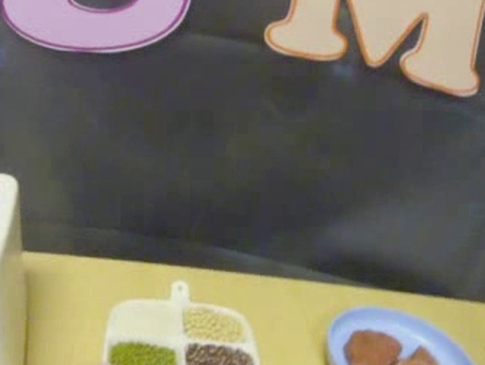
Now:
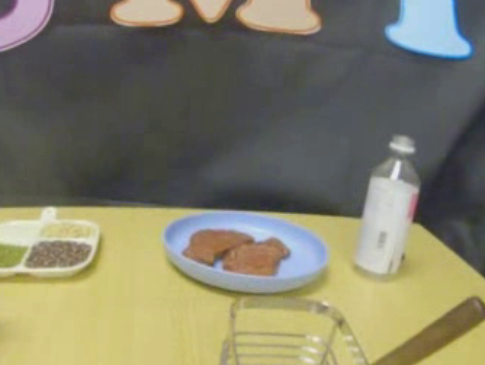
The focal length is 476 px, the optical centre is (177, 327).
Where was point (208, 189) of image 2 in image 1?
[323, 252]
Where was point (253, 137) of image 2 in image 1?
[386, 202]
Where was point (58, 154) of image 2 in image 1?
[165, 192]
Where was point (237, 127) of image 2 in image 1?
[372, 189]
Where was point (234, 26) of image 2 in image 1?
[394, 74]
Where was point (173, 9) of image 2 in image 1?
[337, 42]
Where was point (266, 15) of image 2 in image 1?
[430, 67]
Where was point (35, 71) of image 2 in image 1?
[147, 84]
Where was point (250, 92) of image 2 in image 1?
[395, 153]
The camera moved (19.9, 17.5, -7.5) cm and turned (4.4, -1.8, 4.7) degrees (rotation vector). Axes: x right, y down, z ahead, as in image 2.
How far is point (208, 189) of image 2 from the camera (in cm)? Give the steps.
Same point in image 1: (323, 252)
Lens distortion: too large to triangulate
Depth by eye ≈ 81.2 cm
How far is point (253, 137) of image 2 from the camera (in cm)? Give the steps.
Same point in image 1: (386, 202)
Lens distortion: too large to triangulate
Depth by eye ≈ 74.9 cm
